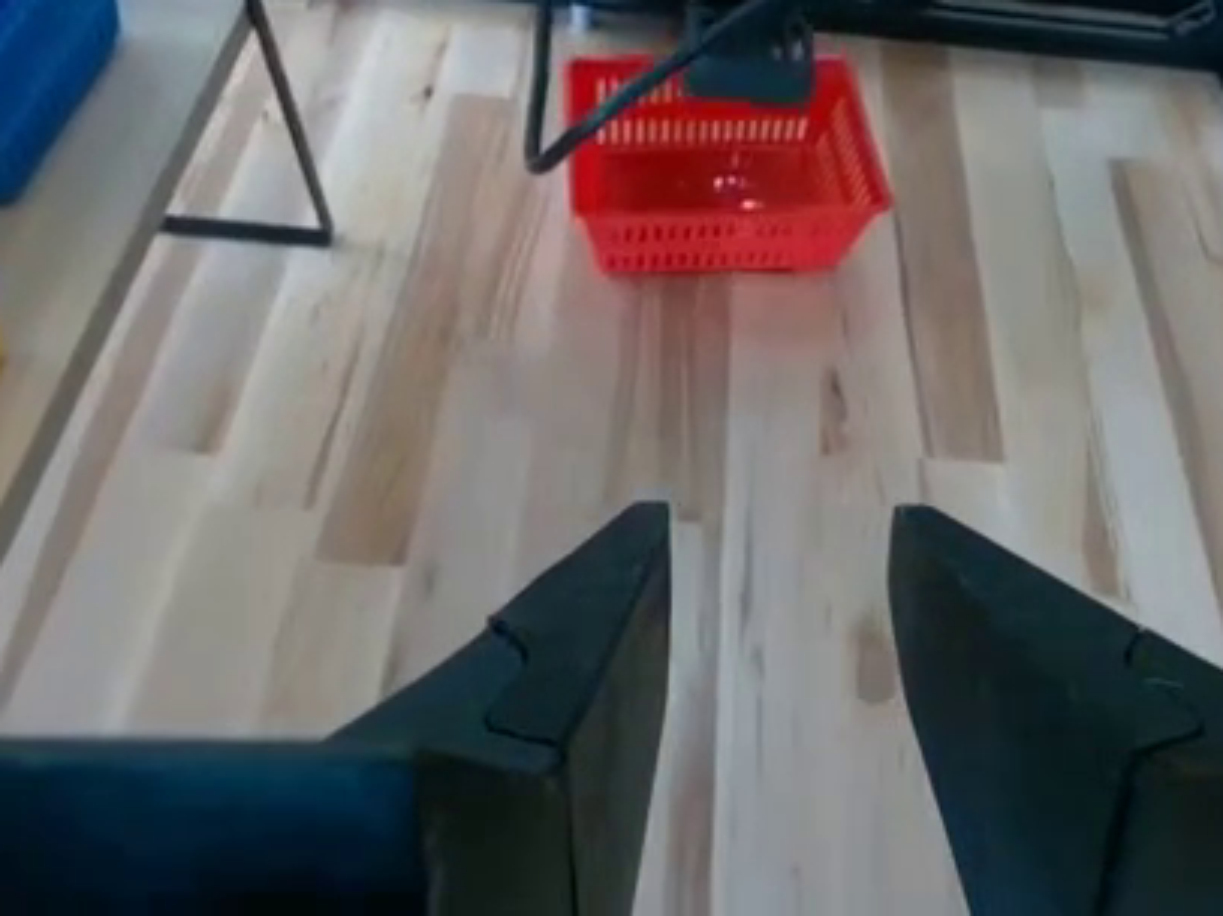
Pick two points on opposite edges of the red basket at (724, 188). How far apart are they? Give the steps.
Physical size: about 15.4 cm
Opposite edges: (573, 206), (876, 154)
Size in pixels = sqrt((876 - 573)^2 + (206 - 154)^2) = 307 px
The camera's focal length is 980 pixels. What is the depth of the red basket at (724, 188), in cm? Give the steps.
Depth = focal length * physical size / size in pixels = 980 * 15.4 / 307 = 49.2 cm
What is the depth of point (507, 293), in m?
0.490
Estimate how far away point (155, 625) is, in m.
0.385
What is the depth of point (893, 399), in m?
0.477
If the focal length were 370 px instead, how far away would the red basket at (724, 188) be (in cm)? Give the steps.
Depth = focal length * physical size / size in pixels = 370 * 15.4 / 307 = 18.6 cm
